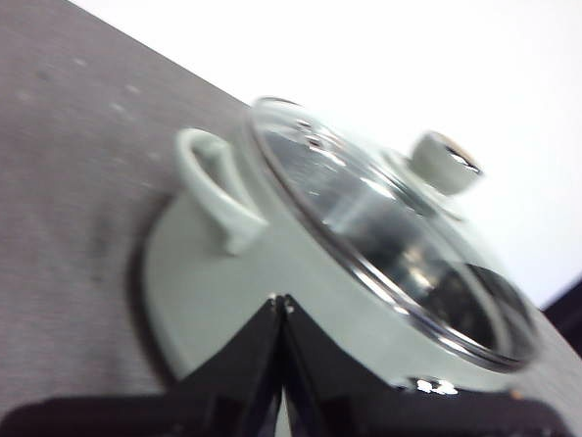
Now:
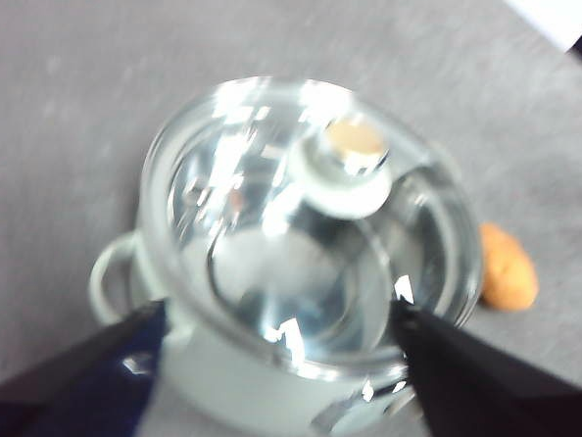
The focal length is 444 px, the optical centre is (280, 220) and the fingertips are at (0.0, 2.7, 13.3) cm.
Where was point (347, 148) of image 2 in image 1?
[455, 148]
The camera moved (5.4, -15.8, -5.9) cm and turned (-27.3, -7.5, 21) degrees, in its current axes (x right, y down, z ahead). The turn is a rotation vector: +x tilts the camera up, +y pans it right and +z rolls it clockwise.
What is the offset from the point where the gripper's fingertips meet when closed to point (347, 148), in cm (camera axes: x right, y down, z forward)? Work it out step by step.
In image 1: (455, 148)
Lens distortion: small
Without the rotation = (455, 148) rotated by (27.3, 7.5, -21) degrees = (488, -222)
Parallax in y = -222 - 148 = -370 px
Pixels from centre = -222 - 220 = -442 px
Depth = (focal length × move down - pixels from centre × move ahead) / parallax = (444 × (-15.8) - (-442) × (-5.9)) / (-370) = (-7015.2 - 2607.8) / (-370) = -9623 / (-370) = 26.0 cm
Right of the camera = (x - centre x) × depth / focal length = (347 - 280) × 26.0 / 444 = 3.9 cm
Down from the camera = (y - centre y) × depth / focal length = (148 - 220) × 26.0 / 444 = -4.2 cm
From the fingertips = (right, down, depth) - fingertips = (3.9, -4.2, 26.0) - (0.0, 2.7, 13.3) = (3.9, -6.9, 12.7) cm
Between the fingers? no
